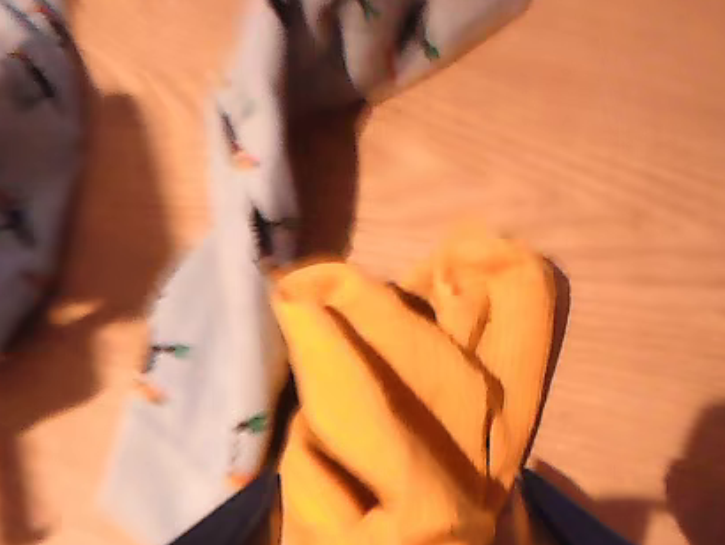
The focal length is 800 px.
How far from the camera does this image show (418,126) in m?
0.307

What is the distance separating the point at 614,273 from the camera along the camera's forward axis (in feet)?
0.893

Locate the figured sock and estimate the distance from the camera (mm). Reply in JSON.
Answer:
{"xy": [206, 379], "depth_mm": 268}

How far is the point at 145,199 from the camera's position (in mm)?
316

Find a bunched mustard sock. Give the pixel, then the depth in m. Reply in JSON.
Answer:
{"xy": [409, 432], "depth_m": 0.221}

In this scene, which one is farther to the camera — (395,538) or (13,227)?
(13,227)

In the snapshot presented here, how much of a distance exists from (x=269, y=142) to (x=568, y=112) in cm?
11.5

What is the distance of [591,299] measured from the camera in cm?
27.0

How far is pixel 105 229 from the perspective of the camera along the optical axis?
314 millimetres

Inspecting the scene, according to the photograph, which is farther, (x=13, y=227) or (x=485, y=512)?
(x=13, y=227)

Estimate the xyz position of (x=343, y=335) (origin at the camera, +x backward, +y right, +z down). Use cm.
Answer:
(-23.7, -0.6, 1.9)

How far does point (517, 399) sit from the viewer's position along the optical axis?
248 millimetres

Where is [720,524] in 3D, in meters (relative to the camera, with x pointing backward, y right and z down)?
(-0.237, 0.109, 0.077)

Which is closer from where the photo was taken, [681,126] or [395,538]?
[395,538]

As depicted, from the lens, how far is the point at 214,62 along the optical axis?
0.334 metres

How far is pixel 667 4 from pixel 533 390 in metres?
0.161

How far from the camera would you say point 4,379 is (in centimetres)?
29.7

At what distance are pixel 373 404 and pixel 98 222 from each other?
0.150 m

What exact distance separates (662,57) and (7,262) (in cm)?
25.1
